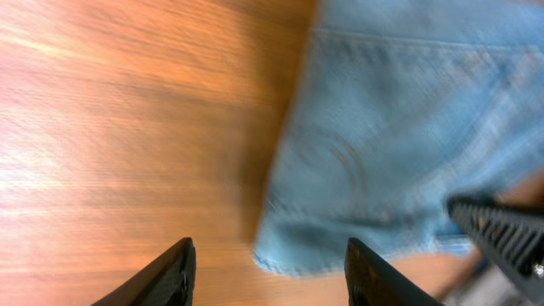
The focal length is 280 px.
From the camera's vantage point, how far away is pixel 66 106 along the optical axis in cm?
13.6

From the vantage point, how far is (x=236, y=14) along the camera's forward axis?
13.9 centimetres

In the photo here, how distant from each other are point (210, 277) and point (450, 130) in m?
0.25

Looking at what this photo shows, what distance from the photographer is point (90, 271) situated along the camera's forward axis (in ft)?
0.64

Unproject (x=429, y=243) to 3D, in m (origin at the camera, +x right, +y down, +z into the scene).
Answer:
(0.187, 0.107, 0.327)

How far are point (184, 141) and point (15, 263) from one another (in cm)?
13.4

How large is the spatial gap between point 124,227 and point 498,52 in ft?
0.99

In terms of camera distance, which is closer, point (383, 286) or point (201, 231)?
point (383, 286)

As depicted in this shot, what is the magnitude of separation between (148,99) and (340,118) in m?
0.12

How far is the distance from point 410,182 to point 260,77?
0.602 ft

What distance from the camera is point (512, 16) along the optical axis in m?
0.19

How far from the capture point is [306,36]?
0.511 ft

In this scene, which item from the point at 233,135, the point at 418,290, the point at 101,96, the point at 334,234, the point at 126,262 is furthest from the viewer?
the point at 334,234

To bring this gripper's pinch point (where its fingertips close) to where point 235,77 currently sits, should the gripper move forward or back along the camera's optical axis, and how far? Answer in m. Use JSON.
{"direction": "forward", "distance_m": 0.060}

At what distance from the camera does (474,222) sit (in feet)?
0.74

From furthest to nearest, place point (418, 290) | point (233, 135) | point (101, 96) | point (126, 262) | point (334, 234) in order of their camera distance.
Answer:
point (334, 234), point (126, 262), point (233, 135), point (101, 96), point (418, 290)

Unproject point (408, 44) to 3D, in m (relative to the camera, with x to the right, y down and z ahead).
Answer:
(0.089, -0.072, 0.180)

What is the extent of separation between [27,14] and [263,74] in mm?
108

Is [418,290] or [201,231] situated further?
[201,231]

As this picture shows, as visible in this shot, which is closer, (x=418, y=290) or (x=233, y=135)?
(x=418, y=290)

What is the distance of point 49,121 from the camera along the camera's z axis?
13.7cm

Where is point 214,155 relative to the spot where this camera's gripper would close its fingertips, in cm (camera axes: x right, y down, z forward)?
(-3.6, -3.3, 8.2)

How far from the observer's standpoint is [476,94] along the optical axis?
22.4cm

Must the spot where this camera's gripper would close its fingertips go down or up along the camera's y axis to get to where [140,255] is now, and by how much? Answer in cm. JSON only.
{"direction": "down", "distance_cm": 4.1}

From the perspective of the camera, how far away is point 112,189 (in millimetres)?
168

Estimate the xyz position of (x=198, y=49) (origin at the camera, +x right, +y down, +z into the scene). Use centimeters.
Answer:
(-3.8, -5.4, 14.2)

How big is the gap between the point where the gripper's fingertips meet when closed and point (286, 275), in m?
0.20
